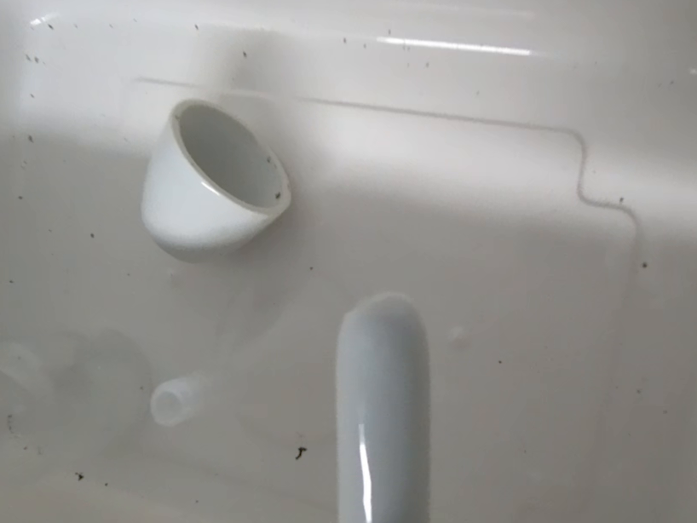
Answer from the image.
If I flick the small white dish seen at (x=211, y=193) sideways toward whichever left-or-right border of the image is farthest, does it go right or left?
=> right
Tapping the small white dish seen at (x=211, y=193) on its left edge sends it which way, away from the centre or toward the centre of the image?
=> toward the centre
